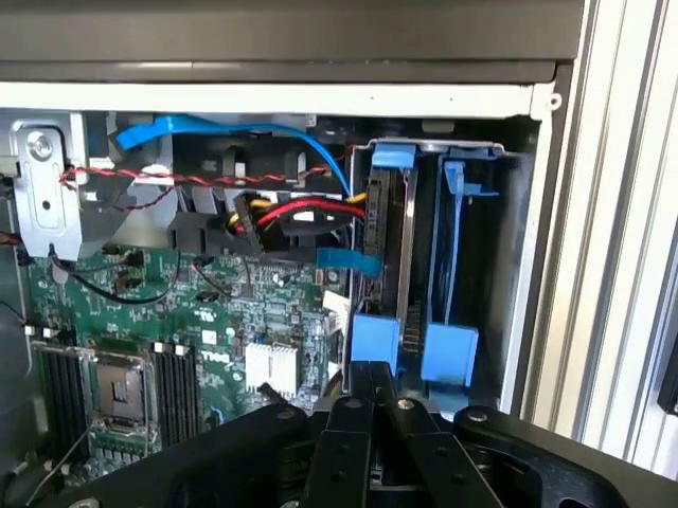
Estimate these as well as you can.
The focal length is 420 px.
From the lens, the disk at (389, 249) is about 18.2 cm away.
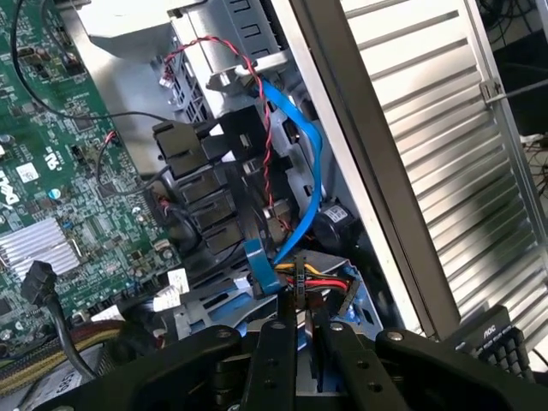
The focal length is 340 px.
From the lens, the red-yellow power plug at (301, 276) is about 16.5 cm away.
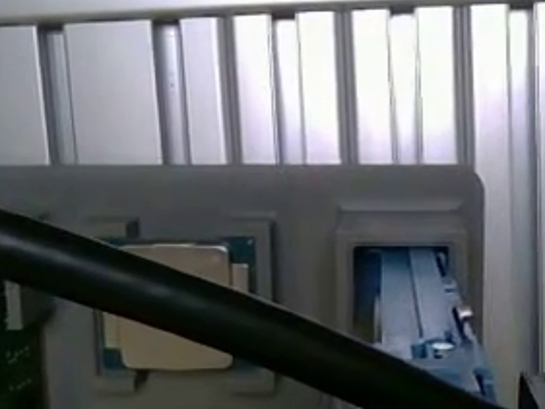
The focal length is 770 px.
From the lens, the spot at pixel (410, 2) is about 25.2 cm away.
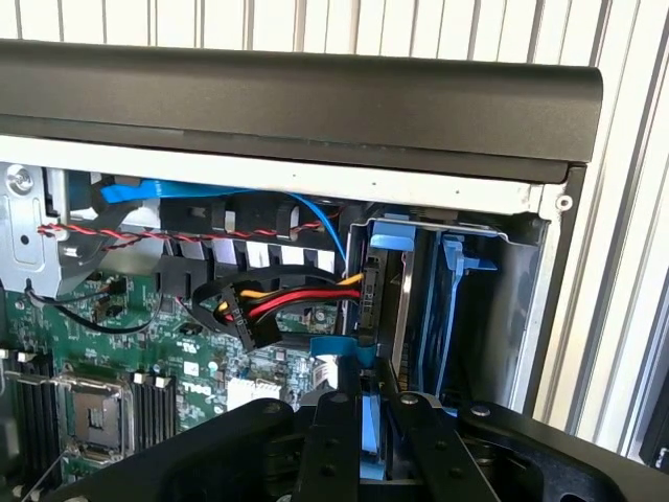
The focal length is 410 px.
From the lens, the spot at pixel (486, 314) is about 21.3 cm away.
